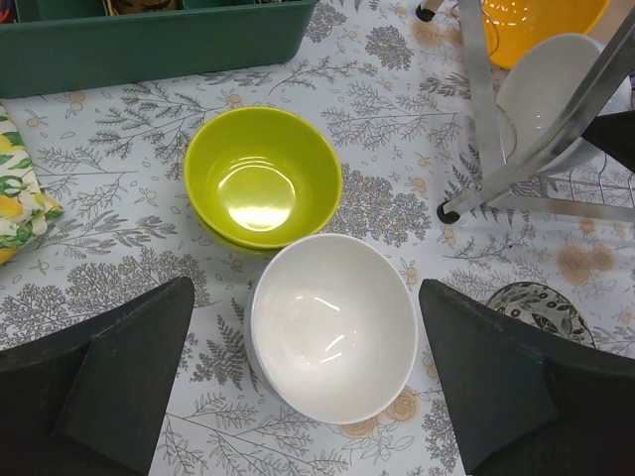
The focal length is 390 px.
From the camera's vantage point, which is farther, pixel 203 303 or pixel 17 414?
pixel 203 303

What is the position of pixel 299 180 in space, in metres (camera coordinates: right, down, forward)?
(-0.009, -0.050, 0.324)

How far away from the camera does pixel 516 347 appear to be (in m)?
0.083

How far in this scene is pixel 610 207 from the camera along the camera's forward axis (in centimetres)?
35.6

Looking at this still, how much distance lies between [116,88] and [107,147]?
60mm

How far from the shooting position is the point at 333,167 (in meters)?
0.295

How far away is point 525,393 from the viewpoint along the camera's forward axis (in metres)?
0.078

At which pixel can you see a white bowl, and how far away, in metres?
[333, 325], 0.297 metres

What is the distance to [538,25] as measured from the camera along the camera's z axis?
386mm

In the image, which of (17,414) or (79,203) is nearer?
(17,414)

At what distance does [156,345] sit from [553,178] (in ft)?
1.554

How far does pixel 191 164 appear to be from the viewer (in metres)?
0.270

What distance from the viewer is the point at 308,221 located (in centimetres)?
30.4

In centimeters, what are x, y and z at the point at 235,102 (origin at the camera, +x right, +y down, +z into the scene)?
(-7.2, -13.4, 37.5)

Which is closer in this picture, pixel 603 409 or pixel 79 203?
pixel 603 409

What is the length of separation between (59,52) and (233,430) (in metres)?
0.316

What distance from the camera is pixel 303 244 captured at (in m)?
0.250

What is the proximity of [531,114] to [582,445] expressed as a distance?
1.255 feet
